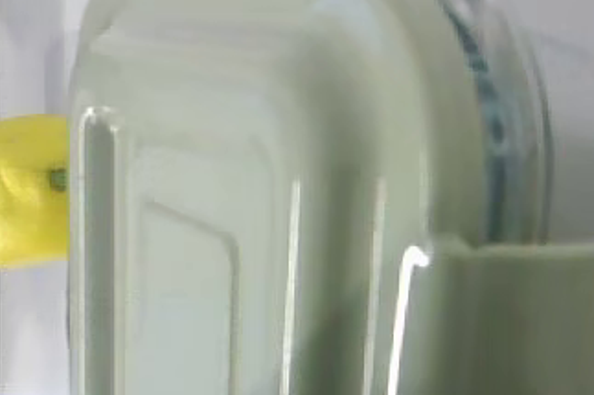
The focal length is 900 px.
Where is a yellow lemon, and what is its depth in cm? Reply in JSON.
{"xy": [8, 173], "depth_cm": 26.4}
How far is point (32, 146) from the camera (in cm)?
26.7
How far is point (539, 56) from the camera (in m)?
0.147
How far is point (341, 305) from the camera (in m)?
0.100
